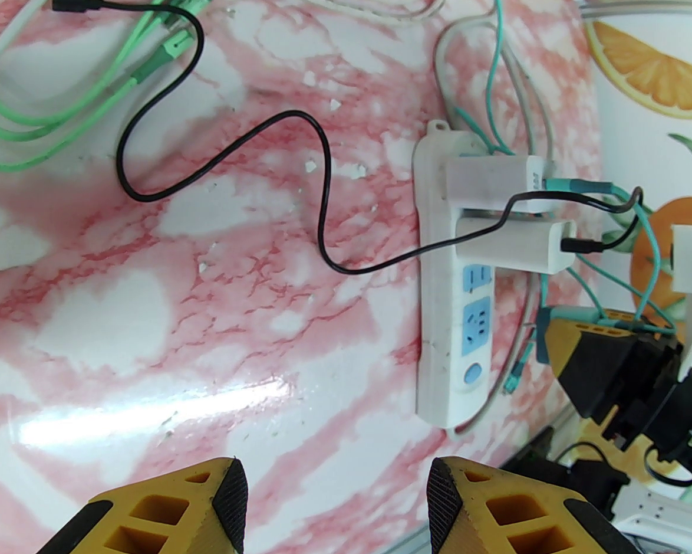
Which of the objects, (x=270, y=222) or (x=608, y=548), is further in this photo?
(x=270, y=222)

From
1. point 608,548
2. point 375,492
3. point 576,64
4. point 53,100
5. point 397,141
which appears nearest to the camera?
point 608,548

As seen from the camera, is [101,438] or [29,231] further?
[101,438]

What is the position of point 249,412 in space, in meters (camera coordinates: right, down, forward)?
(-0.046, 0.065, 0.180)

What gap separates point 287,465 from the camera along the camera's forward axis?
0.649ft

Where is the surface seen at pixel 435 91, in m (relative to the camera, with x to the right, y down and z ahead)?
(0.060, -0.123, 0.238)

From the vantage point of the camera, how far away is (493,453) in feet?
1.217

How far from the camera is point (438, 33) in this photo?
0.778 feet

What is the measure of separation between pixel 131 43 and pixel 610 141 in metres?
0.740

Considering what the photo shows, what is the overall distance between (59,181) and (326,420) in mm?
178

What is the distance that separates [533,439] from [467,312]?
343 millimetres

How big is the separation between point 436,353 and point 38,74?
25.7 centimetres

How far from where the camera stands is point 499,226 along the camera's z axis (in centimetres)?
19.2

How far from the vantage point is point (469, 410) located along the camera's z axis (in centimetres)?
25.8

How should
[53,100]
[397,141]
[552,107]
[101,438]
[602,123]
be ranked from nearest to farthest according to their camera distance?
[53,100], [101,438], [397,141], [552,107], [602,123]

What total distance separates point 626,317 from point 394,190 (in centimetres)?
19.0

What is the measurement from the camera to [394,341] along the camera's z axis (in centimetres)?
23.9

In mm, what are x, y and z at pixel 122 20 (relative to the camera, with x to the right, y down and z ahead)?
(-90, -105, 115)

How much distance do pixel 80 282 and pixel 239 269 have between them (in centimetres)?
7.0

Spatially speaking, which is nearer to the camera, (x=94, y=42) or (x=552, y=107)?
(x=94, y=42)

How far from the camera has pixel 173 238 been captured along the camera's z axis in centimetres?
14.8

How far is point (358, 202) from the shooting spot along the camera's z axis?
20.7 cm

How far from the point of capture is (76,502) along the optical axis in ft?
0.403
